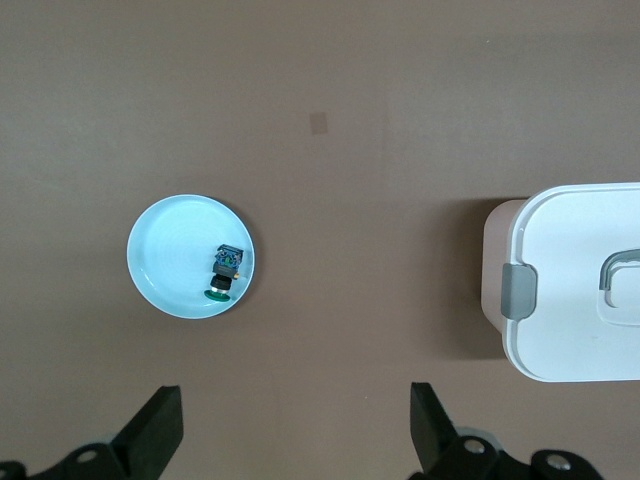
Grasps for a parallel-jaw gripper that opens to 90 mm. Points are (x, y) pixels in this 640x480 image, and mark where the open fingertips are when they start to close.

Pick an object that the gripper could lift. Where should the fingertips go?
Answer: [[210, 265], [261, 272]]

